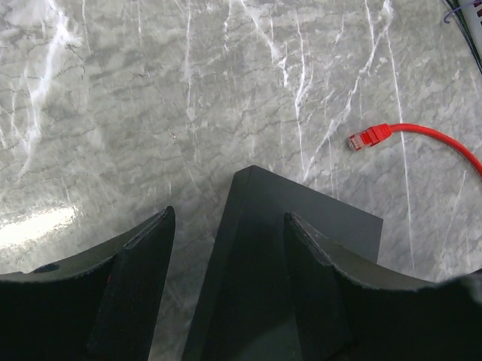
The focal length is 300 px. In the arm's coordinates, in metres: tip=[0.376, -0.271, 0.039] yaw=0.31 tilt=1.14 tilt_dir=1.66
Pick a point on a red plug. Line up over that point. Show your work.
Red plug: at (375, 134)
Going straight down, the gripper lands at: (228, 217)
Gap right in the picture ≈ 0.119 m
Gap up in the picture ≈ 0.066 m
Picture right, in the arm's axes = (cos(yaw), sin(yaw)) = (cos(0.31), sin(0.31)) = (0.952, 0.305)
Picture up, in the arm's axes = (-sin(yaw), cos(yaw)) = (-0.305, 0.952)
Move = gap right × picture right + gap up × picture up = 0.119 × (0.952, 0.305) + 0.066 × (-0.305, 0.952) = (0.093, 0.099) m
Target = tip + move = (0.376, -0.271) + (0.093, 0.099) = (0.469, -0.172) m
Distance to move = √(0.093² + 0.099²) = 0.136 m
Lined up before the move (within 0.02 m)? 0.136 ≥ 0.02, so no
